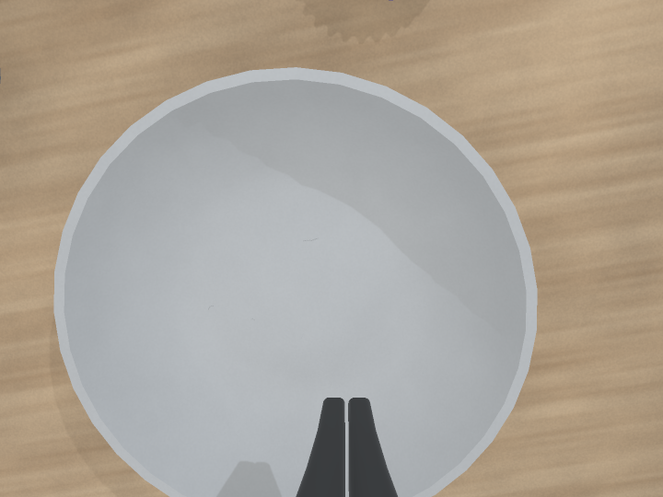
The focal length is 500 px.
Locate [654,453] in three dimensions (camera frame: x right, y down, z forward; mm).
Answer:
(116, 73, 179)

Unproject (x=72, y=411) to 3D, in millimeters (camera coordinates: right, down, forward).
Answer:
(-95, 60, 184)

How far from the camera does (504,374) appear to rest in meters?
0.145

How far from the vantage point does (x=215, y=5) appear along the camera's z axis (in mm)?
156

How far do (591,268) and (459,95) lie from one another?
7.3 cm

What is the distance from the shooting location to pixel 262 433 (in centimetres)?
17.0

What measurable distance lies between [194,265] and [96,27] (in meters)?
0.082

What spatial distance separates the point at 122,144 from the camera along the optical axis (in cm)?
13.4

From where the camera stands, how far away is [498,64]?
157mm

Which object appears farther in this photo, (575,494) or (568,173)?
(575,494)

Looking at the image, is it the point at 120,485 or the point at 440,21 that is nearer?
the point at 440,21

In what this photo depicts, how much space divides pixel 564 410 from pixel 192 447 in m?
0.128

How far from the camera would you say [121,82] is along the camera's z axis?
0.162 m

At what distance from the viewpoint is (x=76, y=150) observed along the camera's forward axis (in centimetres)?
16.6

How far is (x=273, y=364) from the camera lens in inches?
6.82

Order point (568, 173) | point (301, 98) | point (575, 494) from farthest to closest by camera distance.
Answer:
point (575, 494) > point (568, 173) > point (301, 98)

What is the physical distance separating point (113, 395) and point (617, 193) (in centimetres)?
17.3
